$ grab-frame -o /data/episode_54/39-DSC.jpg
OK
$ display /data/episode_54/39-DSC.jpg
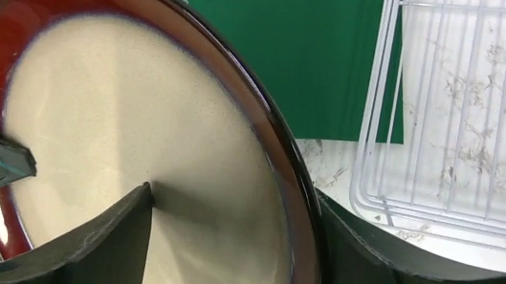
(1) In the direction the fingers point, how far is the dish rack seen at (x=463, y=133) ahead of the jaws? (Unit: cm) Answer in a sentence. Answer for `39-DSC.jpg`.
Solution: Along where the gripper points, the separation between its tips and the dish rack seen at (x=463, y=133) is 15.5 cm.
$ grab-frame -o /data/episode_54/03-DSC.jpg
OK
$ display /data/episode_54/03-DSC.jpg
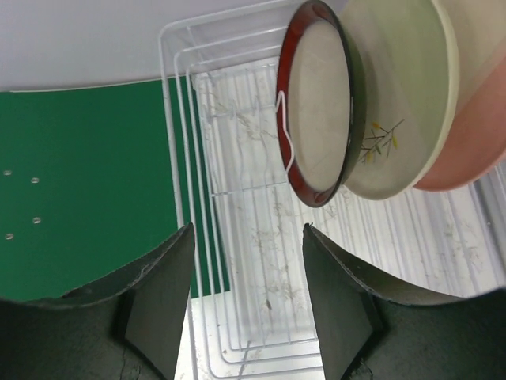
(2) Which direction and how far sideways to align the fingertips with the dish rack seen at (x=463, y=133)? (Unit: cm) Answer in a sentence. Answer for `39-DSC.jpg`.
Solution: To line the gripper up with the dish rack seen at (x=463, y=133), it needs to move 22.5 cm to the right.
